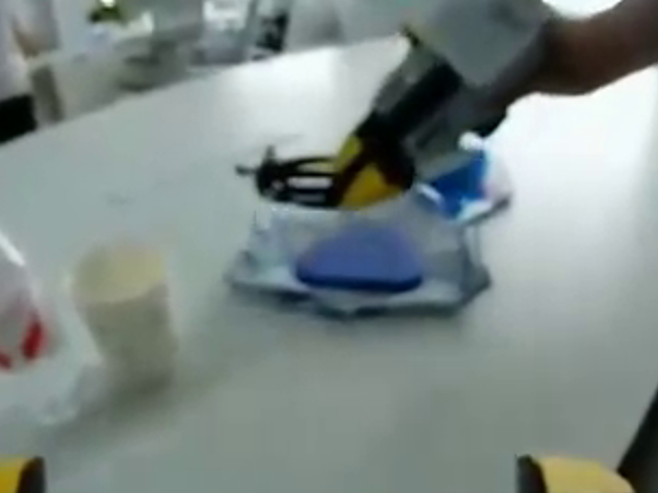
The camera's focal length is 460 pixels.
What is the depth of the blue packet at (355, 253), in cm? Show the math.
True size ≈ 20.8 cm
Edge pixels: (237, 257), (478, 249)
Size in the image = √((478 − 237)² + (257 − 249)²) = 241 px
Depth = focal length × true size / size in the image = 460 × 20.8 / 241 = 39.7 cm
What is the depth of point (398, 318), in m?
0.343
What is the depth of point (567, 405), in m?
0.251
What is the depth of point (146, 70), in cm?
282.4
